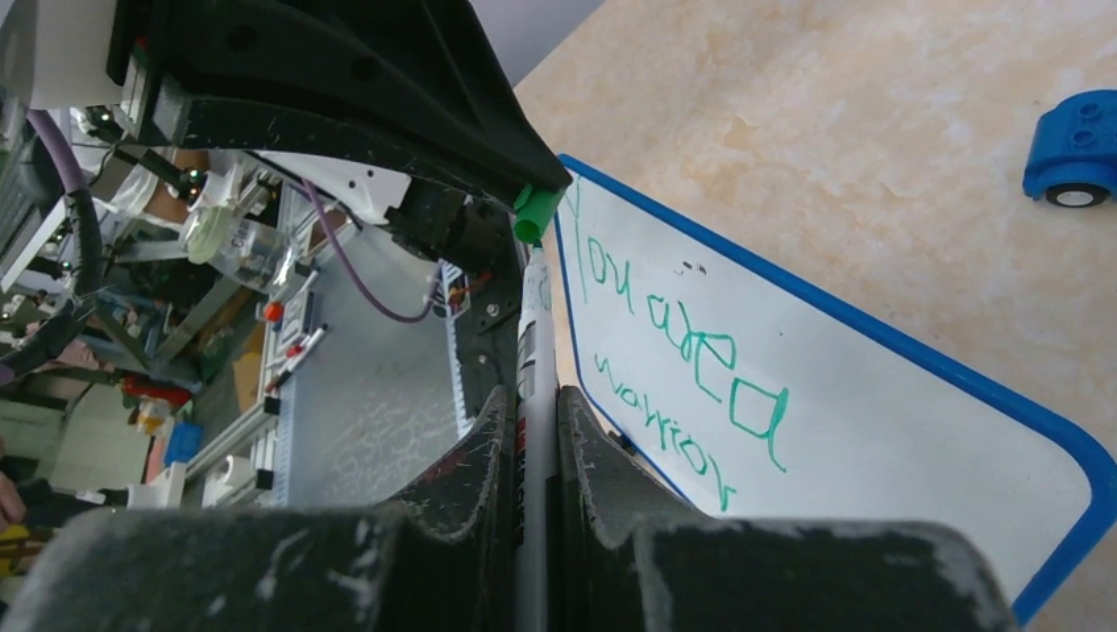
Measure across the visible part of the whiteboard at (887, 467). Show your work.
Real size ≈ 30.2 cm
Opposite edges: (565, 295), (1073, 566)
Size in pixels = √((1073 − 565)² + (566 − 295)²) = 576 px
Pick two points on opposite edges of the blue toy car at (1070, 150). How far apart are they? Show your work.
Real size ≈ 6.0 cm
Opposite edges: (1070, 98), (1070, 207)
Size in pixels = 207 − 98 = 109 px
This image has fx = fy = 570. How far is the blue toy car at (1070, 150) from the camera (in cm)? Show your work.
Distance from the camera = focal length × real size ÷ size in pixels = 570 × 6.0 ÷ 109 = 31.4 cm
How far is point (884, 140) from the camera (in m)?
0.41
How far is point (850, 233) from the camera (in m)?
0.40
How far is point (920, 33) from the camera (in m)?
0.41
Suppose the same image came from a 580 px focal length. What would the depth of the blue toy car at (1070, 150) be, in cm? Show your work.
Distance from the camera = focal length × real size ÷ size in pixels = 580 × 6.0 ÷ 109 = 31.9 cm
